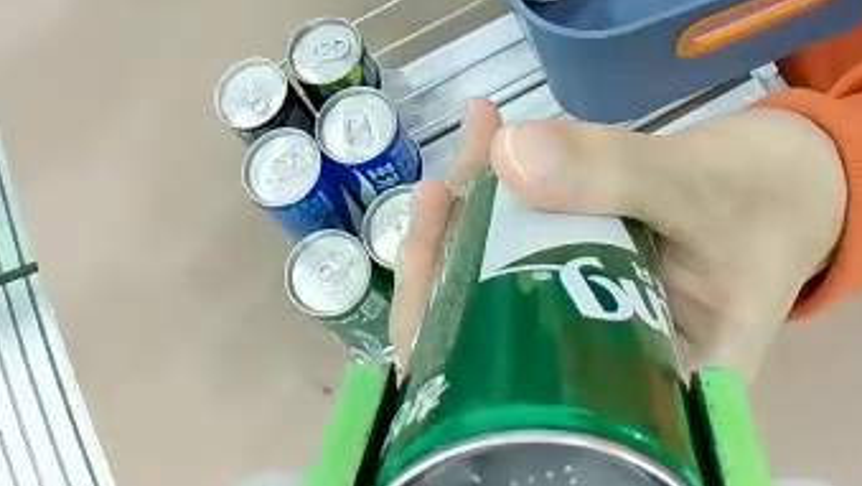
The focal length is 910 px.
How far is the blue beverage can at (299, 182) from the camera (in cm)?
56.5
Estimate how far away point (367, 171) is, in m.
0.552
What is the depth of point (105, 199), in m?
0.712
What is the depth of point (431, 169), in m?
0.682
